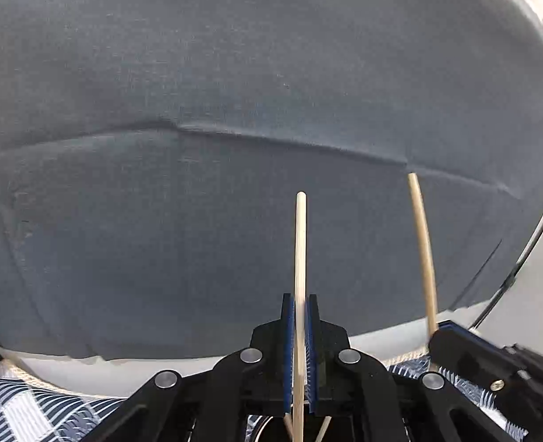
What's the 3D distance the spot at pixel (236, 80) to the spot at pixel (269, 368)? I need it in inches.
6.7 inches
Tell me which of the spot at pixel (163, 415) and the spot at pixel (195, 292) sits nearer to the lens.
the spot at pixel (163, 415)
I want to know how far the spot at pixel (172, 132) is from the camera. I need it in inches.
6.9 inches
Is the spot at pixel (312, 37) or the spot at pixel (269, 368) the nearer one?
the spot at pixel (269, 368)
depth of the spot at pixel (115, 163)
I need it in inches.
6.9 inches
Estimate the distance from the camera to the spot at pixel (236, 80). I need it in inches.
6.6 inches
